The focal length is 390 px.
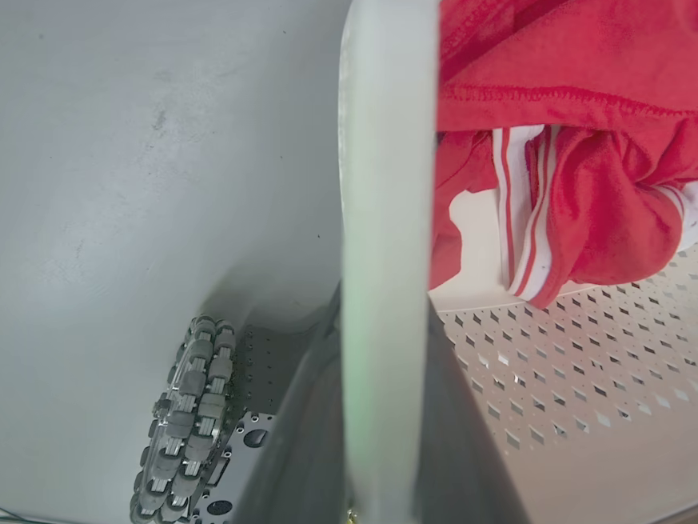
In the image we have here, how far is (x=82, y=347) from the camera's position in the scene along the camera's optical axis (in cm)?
49.0

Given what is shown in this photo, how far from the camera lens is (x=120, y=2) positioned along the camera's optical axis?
35.5 centimetres

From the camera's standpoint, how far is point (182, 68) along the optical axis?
0.385m

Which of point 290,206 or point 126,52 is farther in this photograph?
point 290,206

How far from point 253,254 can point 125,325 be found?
169 millimetres

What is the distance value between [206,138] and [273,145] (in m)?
0.067

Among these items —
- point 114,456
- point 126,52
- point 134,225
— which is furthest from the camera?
point 114,456

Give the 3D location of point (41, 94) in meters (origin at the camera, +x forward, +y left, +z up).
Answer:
(0.376, 0.282, 0.154)

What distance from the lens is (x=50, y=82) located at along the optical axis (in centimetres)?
37.3

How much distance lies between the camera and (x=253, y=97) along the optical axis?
406mm

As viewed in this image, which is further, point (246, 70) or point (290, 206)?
point (290, 206)

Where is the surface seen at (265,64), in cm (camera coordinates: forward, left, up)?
(39.4, 8.2, 19.7)

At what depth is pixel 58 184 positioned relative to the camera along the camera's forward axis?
1.347 ft

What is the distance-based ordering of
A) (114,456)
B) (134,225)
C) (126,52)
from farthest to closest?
(114,456) → (134,225) → (126,52)

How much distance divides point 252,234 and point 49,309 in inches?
9.26

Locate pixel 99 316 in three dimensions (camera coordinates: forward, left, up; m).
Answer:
(0.478, 0.285, -0.062)

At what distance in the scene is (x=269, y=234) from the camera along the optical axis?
48.1 cm

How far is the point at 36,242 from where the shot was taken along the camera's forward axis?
43.2cm

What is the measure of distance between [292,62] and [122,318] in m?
0.349

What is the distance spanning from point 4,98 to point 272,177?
24.8cm

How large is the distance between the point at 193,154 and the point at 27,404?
378 millimetres

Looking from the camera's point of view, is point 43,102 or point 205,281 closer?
point 43,102

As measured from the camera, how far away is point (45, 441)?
53.3 cm
